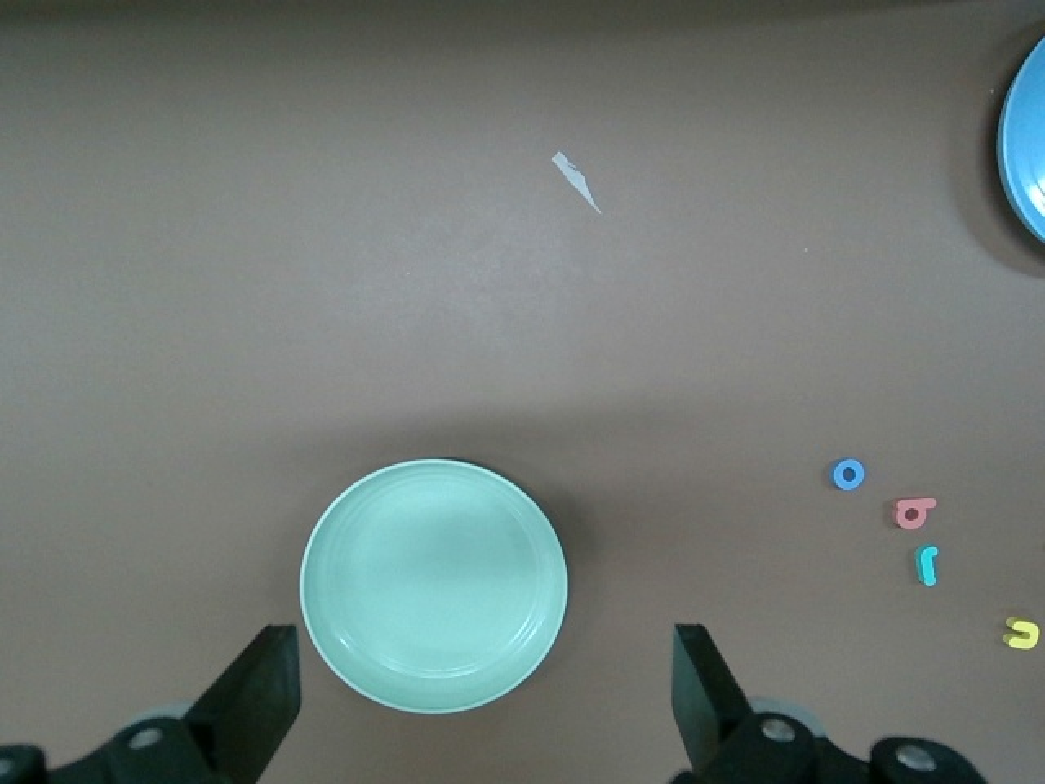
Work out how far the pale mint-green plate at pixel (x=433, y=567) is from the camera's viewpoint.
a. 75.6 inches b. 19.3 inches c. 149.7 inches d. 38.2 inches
b.
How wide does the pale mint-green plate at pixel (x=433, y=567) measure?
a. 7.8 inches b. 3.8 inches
a.
